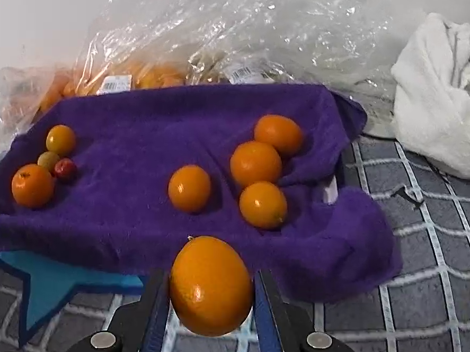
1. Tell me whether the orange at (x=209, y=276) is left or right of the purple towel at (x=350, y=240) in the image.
Left
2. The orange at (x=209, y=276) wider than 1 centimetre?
Yes
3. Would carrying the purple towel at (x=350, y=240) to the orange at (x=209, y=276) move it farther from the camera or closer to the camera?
Closer
